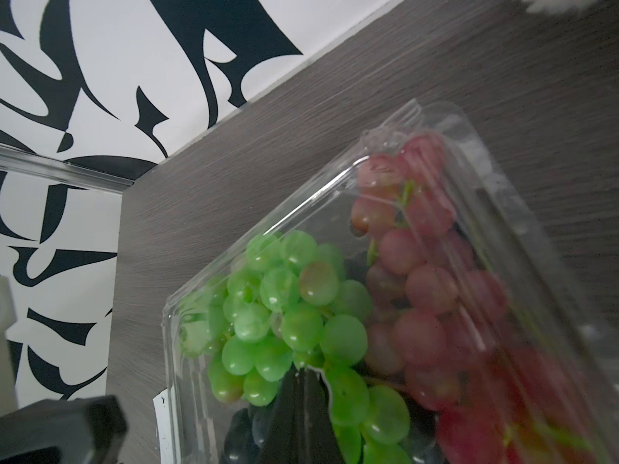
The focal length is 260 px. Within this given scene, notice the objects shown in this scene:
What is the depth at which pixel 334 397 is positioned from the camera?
84mm

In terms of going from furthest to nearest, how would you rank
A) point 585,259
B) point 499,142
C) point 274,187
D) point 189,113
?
point 189,113, point 274,187, point 499,142, point 585,259

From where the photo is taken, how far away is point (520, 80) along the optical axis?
0.140m

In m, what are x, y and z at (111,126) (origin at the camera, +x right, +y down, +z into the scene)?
(-0.303, -0.151, 0.389)

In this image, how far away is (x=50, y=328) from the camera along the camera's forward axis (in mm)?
490

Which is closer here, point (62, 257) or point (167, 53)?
point (167, 53)

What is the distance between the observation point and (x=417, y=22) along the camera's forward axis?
183 mm

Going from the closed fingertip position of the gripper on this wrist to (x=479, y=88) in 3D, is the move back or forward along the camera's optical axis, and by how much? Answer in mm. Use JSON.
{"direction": "forward", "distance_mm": 57}

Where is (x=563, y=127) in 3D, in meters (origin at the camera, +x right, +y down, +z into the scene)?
(0.120, -0.046, 0.126)

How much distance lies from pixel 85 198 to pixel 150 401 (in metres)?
0.435

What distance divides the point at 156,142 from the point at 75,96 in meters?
0.117

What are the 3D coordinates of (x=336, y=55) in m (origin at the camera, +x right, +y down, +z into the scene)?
(0.023, -0.144, 0.228)

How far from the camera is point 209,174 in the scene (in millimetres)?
336

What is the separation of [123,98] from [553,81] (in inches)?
16.65

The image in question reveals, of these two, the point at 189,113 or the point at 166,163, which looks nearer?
the point at 189,113

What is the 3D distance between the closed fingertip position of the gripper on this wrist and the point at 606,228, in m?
0.139

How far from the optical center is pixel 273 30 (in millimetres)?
244

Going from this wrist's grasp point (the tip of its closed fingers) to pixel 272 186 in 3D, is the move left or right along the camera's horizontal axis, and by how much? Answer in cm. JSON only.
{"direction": "left", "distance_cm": 3.5}

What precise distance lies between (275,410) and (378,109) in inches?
7.39

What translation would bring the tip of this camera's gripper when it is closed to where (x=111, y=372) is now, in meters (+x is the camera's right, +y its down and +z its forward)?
(-0.373, 0.197, 0.383)

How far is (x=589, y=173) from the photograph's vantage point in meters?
0.119

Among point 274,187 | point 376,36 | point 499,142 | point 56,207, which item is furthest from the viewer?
point 56,207

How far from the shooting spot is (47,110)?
13.86 inches

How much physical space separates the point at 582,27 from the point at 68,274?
0.756 meters

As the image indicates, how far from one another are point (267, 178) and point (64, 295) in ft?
1.787

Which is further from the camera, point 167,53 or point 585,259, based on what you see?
point 167,53

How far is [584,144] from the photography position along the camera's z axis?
12.1cm
